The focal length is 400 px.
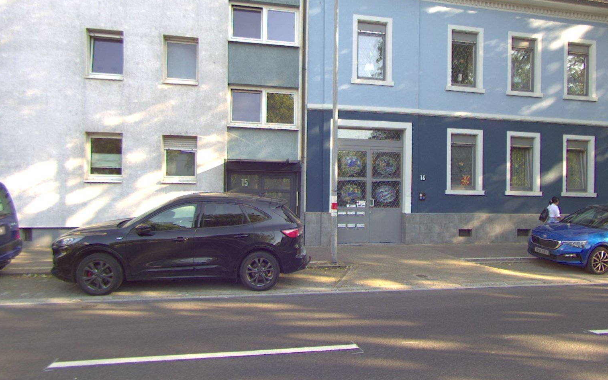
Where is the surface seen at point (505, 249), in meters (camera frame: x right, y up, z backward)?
(5.77, -1.65, -11.08)

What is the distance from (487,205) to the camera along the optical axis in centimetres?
1320

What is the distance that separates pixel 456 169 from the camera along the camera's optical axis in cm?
1329

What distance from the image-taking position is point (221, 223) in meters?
7.12

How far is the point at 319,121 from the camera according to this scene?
1226 centimetres

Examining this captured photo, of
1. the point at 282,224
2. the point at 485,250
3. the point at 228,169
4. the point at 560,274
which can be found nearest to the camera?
the point at 282,224

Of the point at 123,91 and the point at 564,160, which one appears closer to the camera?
the point at 123,91

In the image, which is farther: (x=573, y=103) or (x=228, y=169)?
(x=573, y=103)

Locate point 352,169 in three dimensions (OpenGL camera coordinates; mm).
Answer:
(1554, 626, -12637)

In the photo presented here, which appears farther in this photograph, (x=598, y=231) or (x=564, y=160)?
(x=564, y=160)

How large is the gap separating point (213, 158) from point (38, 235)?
506 cm

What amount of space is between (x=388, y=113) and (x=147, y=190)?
7.61m

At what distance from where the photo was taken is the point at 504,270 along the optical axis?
866 cm

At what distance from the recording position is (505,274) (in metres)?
8.25

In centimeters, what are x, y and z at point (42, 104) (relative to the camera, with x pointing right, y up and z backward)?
(-703, 220, -1096)

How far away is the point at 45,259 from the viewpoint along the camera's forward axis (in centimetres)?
909

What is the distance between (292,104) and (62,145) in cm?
652

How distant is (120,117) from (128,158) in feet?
3.60

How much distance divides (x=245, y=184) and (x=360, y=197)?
12.0 feet

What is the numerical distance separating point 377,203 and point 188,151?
20.0ft

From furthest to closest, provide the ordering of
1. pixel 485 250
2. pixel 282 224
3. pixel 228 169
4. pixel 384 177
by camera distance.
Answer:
pixel 384 177, pixel 228 169, pixel 485 250, pixel 282 224

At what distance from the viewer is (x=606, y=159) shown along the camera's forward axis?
14.0m

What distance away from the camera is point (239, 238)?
7047 millimetres
